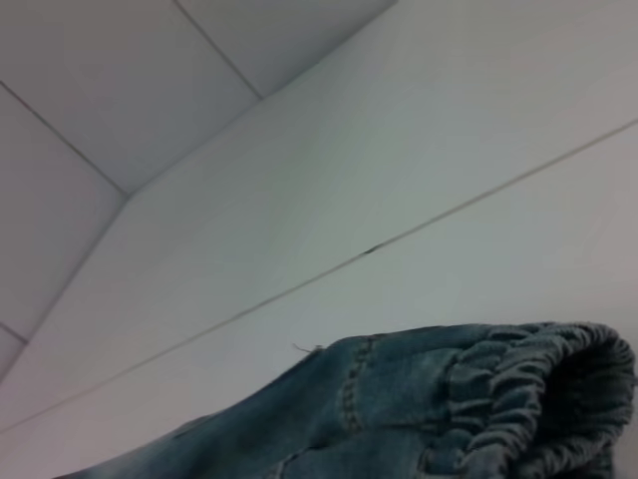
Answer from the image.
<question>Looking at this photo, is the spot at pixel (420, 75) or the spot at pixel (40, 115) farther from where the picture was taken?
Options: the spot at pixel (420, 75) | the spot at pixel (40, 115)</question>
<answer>the spot at pixel (40, 115)</answer>
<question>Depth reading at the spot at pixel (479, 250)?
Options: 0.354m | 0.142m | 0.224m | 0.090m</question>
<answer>0.354m</answer>
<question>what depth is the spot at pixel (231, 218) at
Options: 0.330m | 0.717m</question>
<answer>0.717m</answer>
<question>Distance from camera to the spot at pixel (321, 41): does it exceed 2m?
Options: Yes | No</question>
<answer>No</answer>
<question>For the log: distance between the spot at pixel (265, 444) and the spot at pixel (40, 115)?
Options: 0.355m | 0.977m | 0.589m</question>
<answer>0.977m</answer>
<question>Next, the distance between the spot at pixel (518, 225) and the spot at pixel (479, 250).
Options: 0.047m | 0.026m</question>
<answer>0.026m</answer>
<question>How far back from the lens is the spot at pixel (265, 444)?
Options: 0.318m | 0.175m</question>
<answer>0.318m</answer>
